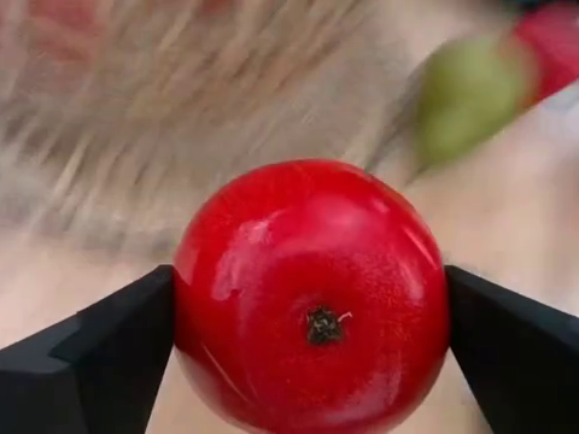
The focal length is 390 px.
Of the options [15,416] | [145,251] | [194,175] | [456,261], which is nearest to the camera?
[15,416]

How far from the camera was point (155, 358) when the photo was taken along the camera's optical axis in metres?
0.088

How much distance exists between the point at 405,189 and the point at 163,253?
18.4 centimetres

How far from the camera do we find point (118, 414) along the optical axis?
0.072 meters

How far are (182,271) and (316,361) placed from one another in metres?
0.037

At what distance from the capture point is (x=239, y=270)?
0.083 meters

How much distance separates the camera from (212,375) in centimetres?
8.7

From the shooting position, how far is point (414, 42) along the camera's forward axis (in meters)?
0.387

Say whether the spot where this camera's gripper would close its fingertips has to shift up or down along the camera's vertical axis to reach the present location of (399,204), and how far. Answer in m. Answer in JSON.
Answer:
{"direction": "up", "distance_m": 0.023}

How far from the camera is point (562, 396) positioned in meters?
0.067

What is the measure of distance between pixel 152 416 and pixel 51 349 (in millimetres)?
150

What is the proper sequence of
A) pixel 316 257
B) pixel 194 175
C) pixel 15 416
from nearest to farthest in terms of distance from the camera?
pixel 15 416, pixel 316 257, pixel 194 175

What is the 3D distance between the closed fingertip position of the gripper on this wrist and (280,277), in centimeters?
2.9

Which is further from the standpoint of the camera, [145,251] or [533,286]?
[533,286]

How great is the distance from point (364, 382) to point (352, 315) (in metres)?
0.015

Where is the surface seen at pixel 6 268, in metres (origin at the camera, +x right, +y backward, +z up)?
(-0.147, -0.193, -0.027)

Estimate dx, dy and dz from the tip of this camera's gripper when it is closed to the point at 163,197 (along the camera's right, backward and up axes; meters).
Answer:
(-0.081, -0.123, 0.032)

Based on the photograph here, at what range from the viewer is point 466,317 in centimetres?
9.3

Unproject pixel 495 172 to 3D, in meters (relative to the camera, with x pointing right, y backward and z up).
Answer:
(0.175, -0.340, 0.037)

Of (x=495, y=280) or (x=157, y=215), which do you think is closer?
(x=157, y=215)

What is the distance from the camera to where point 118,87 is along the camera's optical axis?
0.821ft

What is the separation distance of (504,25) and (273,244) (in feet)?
1.620

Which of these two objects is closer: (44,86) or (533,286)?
(44,86)

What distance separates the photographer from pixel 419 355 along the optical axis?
0.283 feet

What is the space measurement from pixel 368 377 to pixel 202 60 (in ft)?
0.853

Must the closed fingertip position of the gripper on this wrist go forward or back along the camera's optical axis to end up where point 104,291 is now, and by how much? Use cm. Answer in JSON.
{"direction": "forward", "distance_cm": 9.4}

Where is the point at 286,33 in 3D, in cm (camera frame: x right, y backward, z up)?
(-0.3, -32.5, 15.3)
